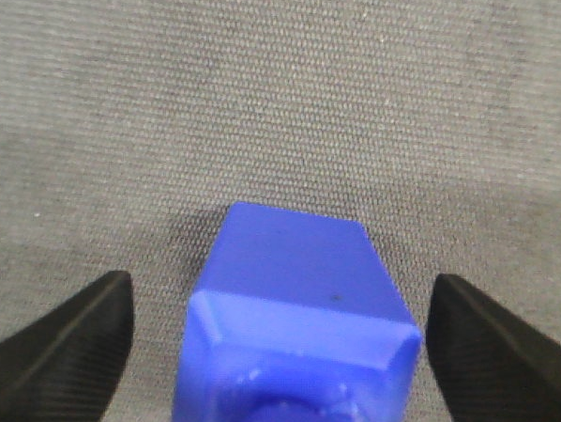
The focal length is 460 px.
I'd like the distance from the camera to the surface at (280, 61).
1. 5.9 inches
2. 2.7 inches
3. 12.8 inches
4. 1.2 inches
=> 1.
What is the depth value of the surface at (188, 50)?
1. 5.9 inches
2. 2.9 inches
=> 1.
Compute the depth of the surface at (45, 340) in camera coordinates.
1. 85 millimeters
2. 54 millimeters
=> 1.
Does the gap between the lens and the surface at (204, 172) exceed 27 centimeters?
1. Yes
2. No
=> 2.
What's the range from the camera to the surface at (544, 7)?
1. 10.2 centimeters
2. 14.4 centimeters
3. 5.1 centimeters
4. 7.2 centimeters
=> 2.
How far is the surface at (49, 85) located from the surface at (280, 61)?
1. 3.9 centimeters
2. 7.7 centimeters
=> 2.
